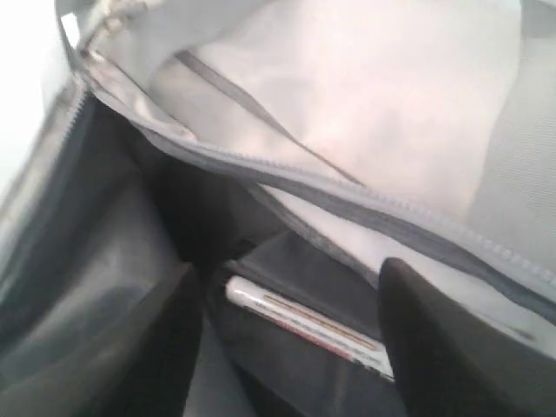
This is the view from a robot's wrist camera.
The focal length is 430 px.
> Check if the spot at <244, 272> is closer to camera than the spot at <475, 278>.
No.
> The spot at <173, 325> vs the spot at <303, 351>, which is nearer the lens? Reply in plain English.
The spot at <173, 325> sits closer.
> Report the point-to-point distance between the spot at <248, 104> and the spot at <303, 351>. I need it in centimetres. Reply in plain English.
~14.4 cm
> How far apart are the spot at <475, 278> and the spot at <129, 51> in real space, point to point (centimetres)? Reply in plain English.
I'd say 22.4 cm.
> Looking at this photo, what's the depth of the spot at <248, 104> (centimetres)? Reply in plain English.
Depth: 26.0 cm.
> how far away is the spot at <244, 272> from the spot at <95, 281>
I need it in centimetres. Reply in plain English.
Straight line: 8.9 cm.
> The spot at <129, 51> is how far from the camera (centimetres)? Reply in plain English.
Roughly 25.9 cm from the viewpoint.
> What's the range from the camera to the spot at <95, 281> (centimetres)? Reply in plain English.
I'd say 24.0 cm.
